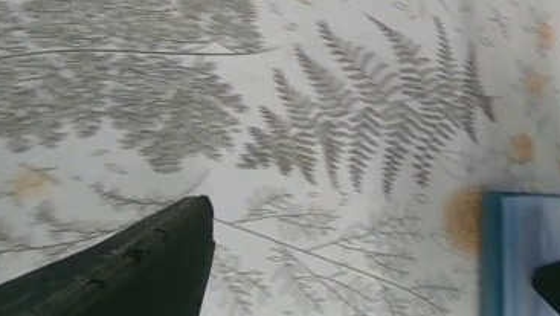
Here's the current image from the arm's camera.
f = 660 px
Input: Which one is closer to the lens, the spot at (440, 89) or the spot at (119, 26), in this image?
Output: The spot at (119, 26).
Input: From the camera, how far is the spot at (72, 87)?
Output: ~31.0 cm.
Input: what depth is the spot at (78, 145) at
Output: ~30.9 cm.
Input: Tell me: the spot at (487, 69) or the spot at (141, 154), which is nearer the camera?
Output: The spot at (141, 154).
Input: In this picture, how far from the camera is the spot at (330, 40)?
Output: ~35.0 cm.
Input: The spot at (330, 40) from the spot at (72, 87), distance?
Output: ~12.8 cm.
